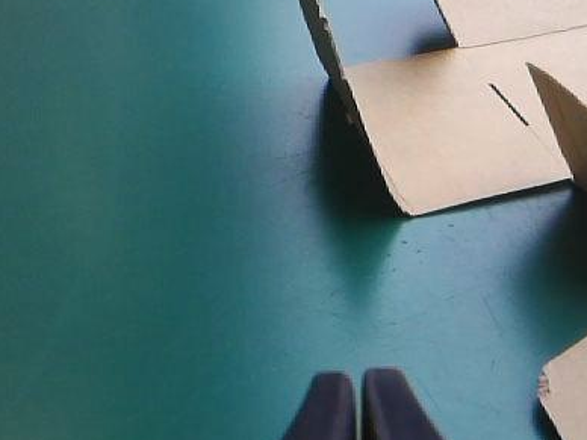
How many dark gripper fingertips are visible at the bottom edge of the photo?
There are two gripper fingertips visible.
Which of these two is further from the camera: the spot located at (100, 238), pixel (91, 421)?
The spot located at (100, 238), by depth.
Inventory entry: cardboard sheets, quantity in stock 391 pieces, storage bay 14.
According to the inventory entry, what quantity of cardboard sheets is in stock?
The quantity in stock is 391 pieces.
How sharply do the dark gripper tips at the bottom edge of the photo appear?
Blurred and out of focus
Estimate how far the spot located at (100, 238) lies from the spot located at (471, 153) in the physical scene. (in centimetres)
Best guess: 22.5 cm.
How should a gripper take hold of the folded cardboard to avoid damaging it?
Gently pinch an upright flap
